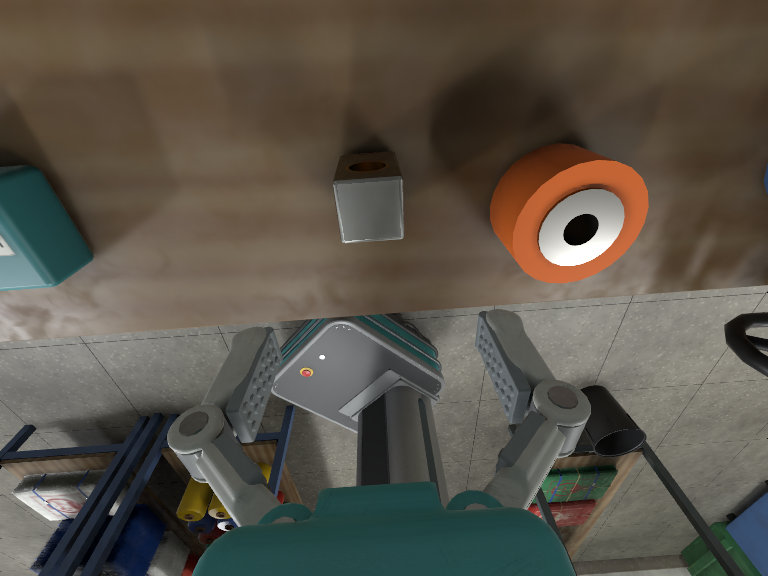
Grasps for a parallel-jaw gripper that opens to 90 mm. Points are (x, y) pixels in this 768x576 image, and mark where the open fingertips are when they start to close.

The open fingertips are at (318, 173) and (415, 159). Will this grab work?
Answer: Yes

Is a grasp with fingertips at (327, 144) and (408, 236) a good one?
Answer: Yes

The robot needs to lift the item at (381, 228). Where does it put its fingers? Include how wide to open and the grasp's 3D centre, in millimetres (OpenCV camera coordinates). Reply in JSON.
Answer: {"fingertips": [[324, 199], [415, 190]], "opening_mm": 66, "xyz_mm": [-10, -66, 239]}

